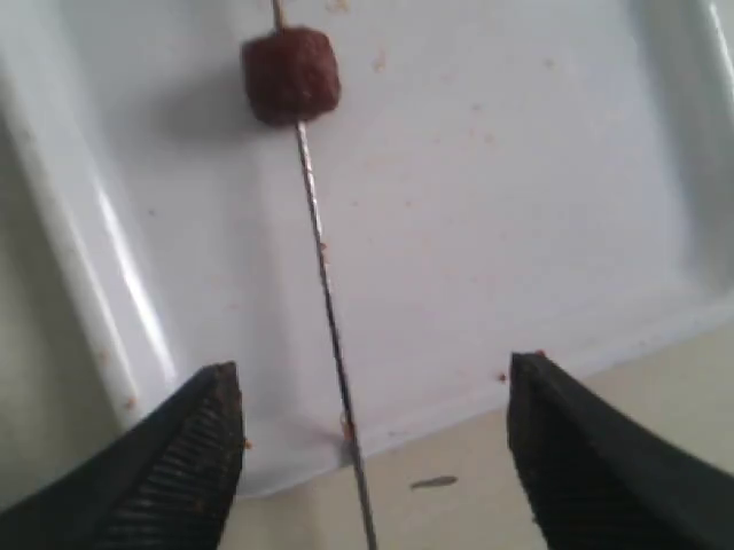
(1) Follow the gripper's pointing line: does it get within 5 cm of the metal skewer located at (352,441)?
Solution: yes
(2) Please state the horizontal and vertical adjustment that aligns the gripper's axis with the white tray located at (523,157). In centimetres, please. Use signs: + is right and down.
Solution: (4.5, -3.9)
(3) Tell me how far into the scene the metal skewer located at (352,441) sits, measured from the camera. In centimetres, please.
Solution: 15.5
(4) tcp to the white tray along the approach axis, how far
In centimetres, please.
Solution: 6.4
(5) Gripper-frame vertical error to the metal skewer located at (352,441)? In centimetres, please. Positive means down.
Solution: 3.2
